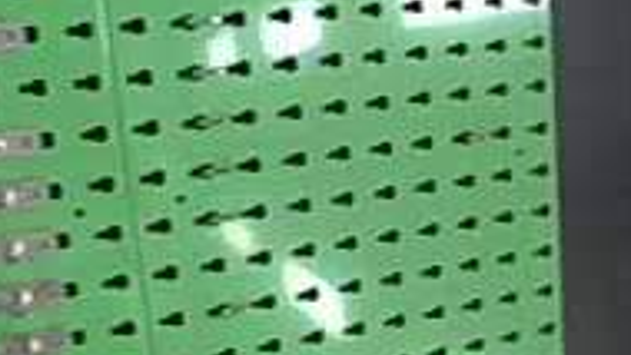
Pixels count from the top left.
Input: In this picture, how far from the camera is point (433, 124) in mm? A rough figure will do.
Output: 799 millimetres
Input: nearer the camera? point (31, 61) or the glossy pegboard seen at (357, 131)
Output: point (31, 61)
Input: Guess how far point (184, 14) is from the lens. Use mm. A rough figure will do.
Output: 704 millimetres
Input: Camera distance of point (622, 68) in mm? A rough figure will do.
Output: 943 millimetres
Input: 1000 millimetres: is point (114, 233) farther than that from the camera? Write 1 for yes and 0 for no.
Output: 0
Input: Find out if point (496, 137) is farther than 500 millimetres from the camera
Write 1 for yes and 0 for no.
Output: 1
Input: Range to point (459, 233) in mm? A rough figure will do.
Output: 823 millimetres
